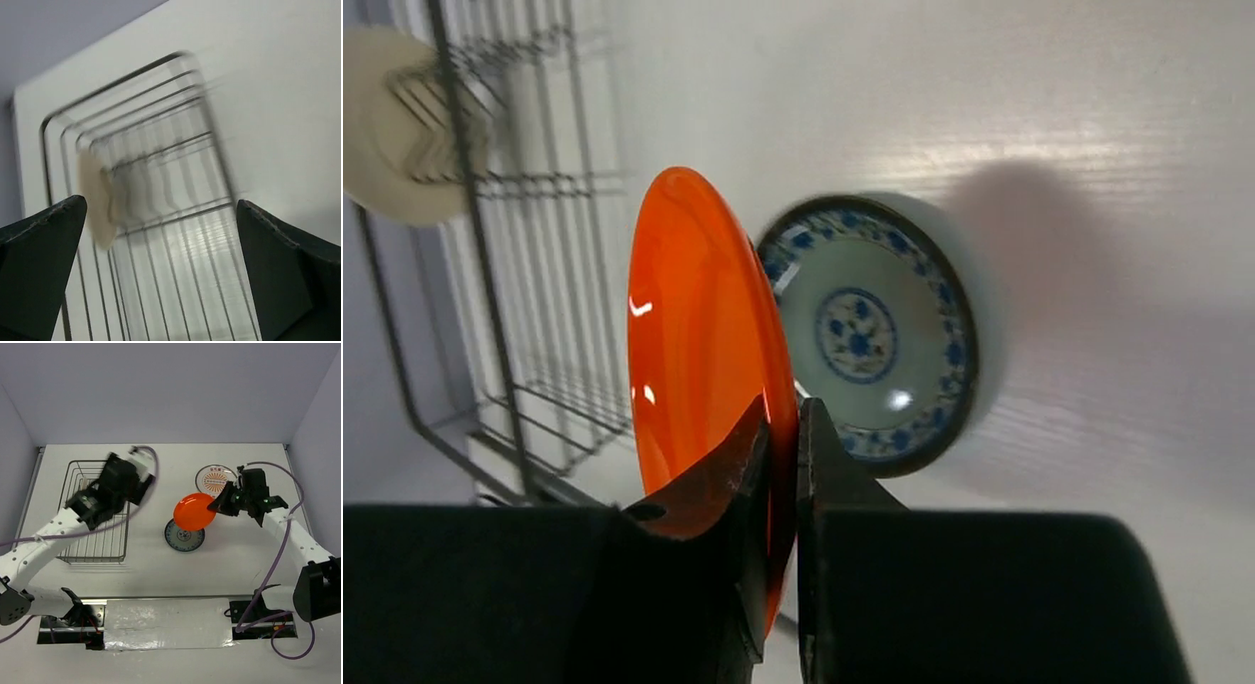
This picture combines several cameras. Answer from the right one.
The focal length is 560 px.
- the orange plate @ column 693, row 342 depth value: 0.207 meters
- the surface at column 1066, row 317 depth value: 0.232 meters
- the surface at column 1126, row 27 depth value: 0.196 meters
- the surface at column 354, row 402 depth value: 0.677 meters
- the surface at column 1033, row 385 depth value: 0.248 meters
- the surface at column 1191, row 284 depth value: 0.201 meters
